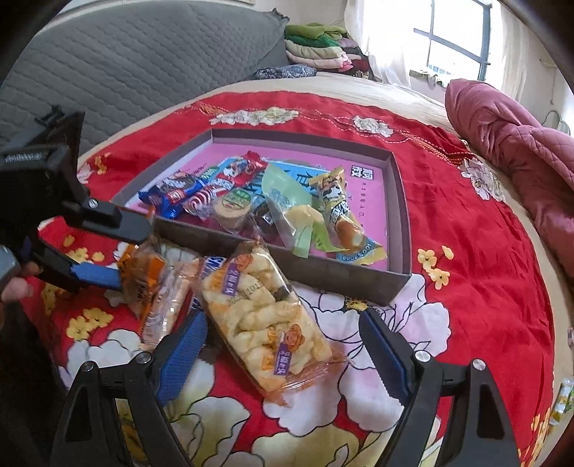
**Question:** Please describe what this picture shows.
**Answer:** A black gripper is positioned over a bed with a red floral cover, where an open box of colourful wrapped packets sits with more packets lying in front of it.

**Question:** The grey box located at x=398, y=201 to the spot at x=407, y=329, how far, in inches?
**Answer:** Roughly 5.1 in in a straight line.

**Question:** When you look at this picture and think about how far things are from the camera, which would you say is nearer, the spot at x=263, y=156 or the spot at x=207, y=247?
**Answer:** The closer one is the spot at x=207, y=247.

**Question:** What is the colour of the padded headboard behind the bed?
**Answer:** The padded headboard is grey.

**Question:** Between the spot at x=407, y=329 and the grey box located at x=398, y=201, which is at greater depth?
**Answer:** The grey box located at x=398, y=201, it's more distant.

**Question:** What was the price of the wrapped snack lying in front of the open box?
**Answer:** The photo cannot tell.

